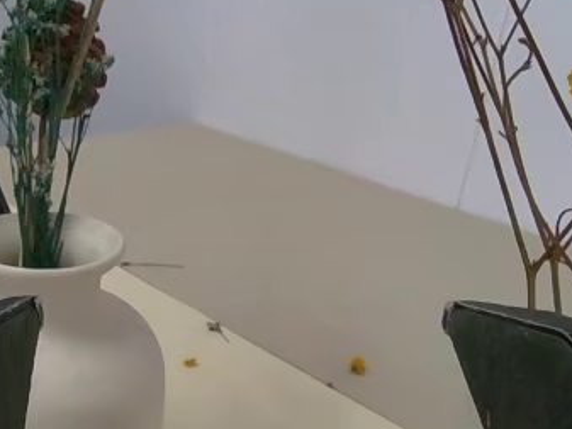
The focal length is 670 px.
viewer distance to point [216, 339] (centimetres) ... 43.9
nearer item, point [408, 426] vs point [459, 346] ... point [459, 346]
point [21, 385] depth estimate (centimetres) ... 8.9
point [343, 389] z-depth (centimetres) ... 41.1
point [452, 333] distance to camera (centimetres) ... 10.9
measured distance point [408, 426] to point [21, 385] (centimetres) ... 32.9
sensor-to-point [202, 116] distance (centimetres) ... 95.6
